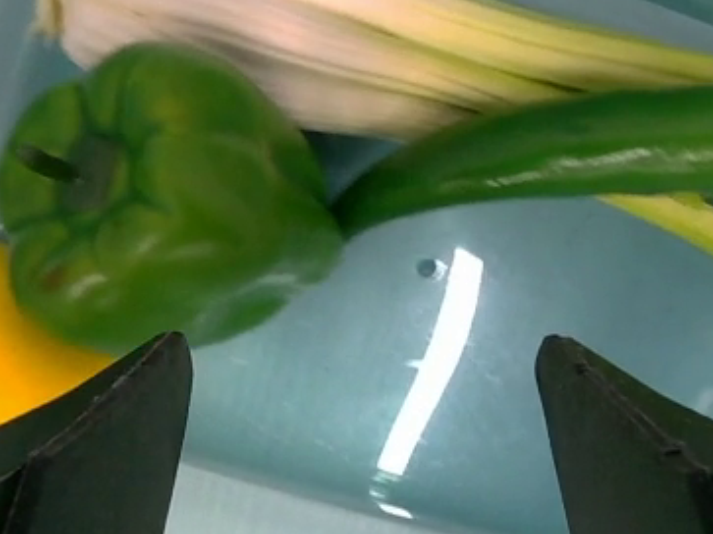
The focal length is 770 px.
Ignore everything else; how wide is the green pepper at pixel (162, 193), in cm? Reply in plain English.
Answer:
Width-wise, the green pepper at pixel (162, 193) comes in at 8.5 centimetres.
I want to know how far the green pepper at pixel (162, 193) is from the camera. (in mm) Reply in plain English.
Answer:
The distance between the lens and the green pepper at pixel (162, 193) is 181 millimetres.
